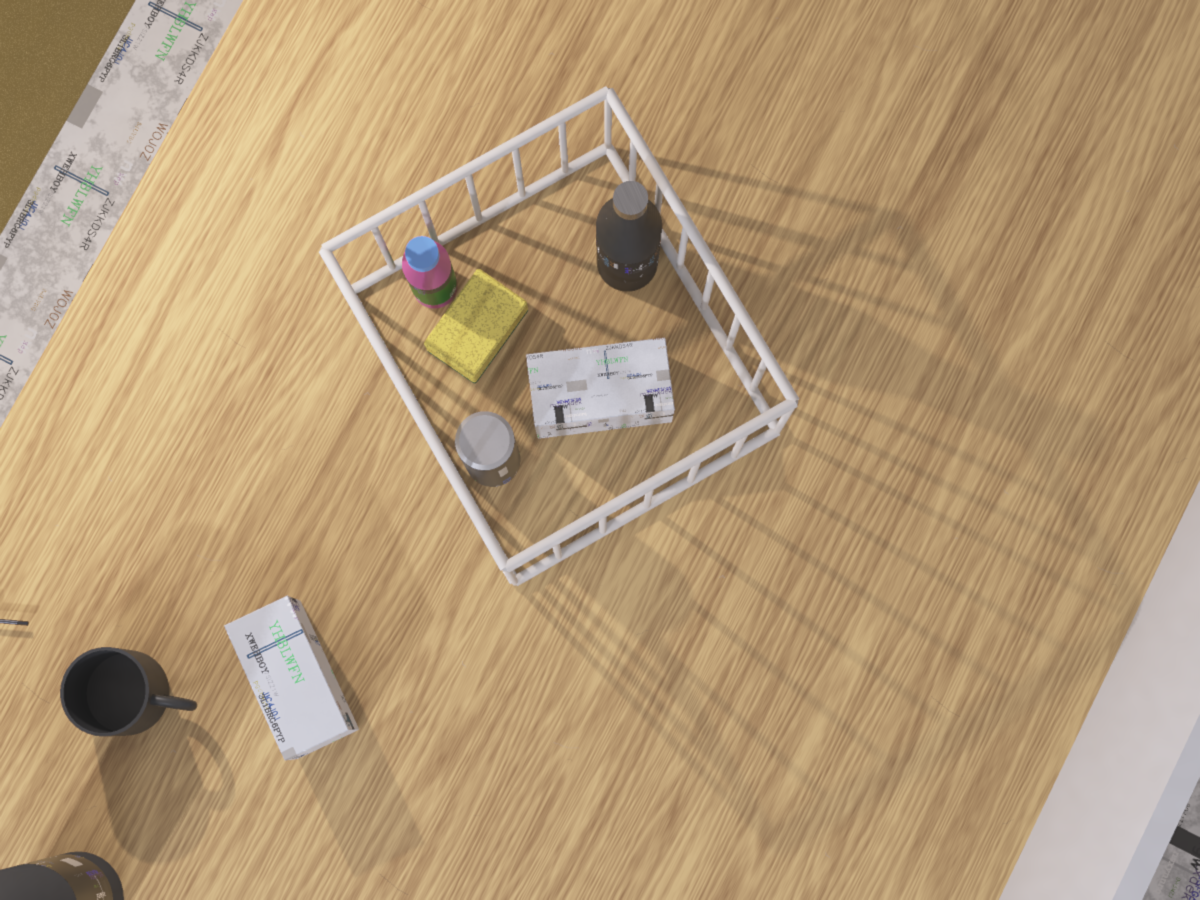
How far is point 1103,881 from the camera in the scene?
58.72 inches

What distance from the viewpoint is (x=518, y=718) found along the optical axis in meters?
1.81

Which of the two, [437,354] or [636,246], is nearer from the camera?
[636,246]

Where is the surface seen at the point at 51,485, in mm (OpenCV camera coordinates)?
(-526, 34, 1839)

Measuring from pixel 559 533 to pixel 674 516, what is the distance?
8.31 inches

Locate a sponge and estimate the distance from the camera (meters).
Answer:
(476,326), 1.823 meters

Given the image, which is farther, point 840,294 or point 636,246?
point 840,294

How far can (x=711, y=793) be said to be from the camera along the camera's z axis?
1.80 meters

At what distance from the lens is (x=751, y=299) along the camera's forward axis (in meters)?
1.86

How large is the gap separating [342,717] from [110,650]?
0.717ft

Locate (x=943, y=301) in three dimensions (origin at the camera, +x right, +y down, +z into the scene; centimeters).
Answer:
(33.3, -14.4, 186.2)

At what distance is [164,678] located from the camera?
1800 millimetres

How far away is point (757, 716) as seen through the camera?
71.14 inches

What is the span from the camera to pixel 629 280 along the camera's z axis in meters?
1.82

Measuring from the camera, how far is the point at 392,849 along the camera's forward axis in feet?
5.87

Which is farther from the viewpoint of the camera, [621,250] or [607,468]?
[607,468]

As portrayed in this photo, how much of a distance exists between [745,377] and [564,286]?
0.647 feet

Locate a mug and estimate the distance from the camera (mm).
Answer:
[117, 692], 1807 mm

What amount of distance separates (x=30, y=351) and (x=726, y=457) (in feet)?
3.57
